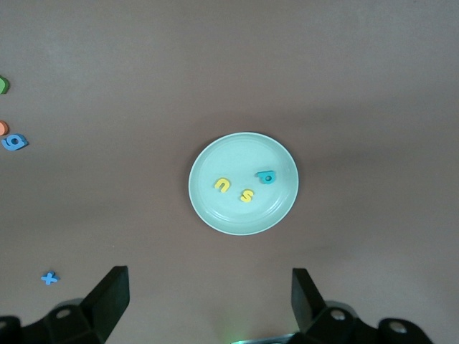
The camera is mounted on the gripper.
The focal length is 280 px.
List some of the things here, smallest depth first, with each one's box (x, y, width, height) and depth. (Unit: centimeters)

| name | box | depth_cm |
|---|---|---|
| blue letter | [1, 133, 27, 18] | 46.4 |
| blue letter | [257, 171, 18, 13] | 51.7 |
| turquoise plate | [189, 133, 109, 102] | 51.8 |
| blue plus sign | [41, 271, 19, 14] | 55.2 |

